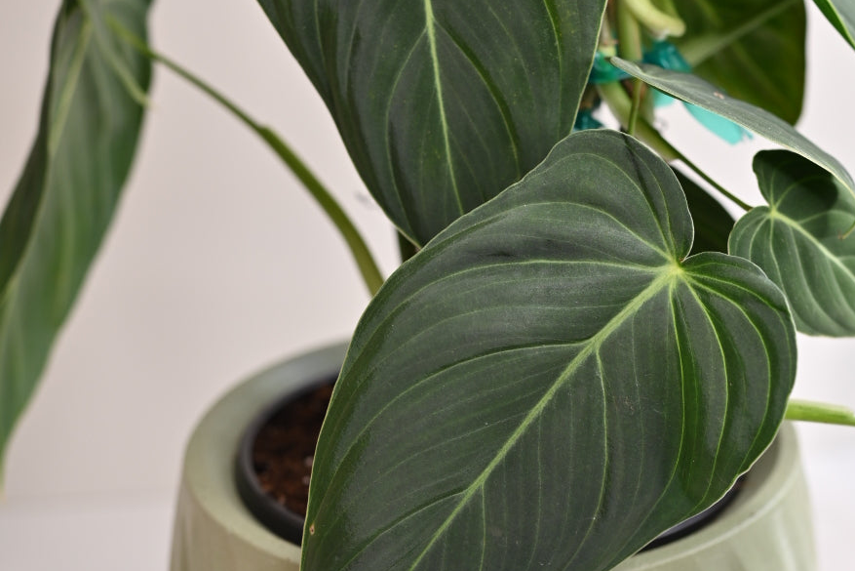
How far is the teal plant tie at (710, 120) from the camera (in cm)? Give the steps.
Edge pixels: (651, 43), (735, 144)
Actual span ≈ 7.1 cm
Apparent span = sqrt((735 - 651)^2 + (144 - 43)^2) = 131 px
Focal length ≈ 1350 px
Distance from the camera = focal length * actual span / apparent span = 1350 * 7.1 / 131 = 73.2 cm
